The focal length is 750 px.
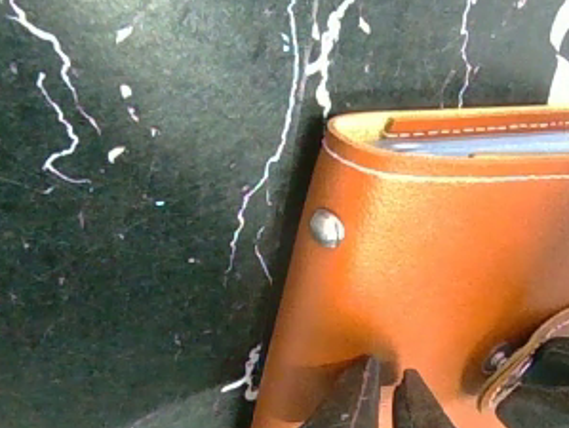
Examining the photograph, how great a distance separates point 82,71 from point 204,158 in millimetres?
23

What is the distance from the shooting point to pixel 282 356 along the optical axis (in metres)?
0.140

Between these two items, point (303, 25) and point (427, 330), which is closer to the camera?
point (303, 25)

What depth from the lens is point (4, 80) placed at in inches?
3.68

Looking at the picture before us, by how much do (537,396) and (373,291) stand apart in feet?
0.152

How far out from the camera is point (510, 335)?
157mm

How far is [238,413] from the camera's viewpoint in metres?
0.154

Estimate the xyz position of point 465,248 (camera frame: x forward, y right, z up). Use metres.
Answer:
(0.132, 0.032, -0.006)

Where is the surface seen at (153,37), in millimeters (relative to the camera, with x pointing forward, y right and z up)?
(99, -16, 22)

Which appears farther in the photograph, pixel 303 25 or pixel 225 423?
pixel 225 423

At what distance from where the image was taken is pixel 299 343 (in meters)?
0.136

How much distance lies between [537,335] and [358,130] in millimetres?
70

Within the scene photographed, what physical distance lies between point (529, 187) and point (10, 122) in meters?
0.083

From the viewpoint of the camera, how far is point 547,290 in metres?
0.153

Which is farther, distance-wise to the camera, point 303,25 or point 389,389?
point 389,389

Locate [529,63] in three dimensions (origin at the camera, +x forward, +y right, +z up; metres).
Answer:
(0.138, 0.046, 0.028)

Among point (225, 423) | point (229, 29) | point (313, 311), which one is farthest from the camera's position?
point (225, 423)

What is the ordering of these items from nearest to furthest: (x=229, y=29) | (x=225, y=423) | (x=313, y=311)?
1. (x=229, y=29)
2. (x=313, y=311)
3. (x=225, y=423)

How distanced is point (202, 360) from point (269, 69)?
2.23 inches

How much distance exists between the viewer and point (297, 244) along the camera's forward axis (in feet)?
0.422

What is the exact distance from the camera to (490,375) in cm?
16.2

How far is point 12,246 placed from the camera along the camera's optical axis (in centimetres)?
10.6

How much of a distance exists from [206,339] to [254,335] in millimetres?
10
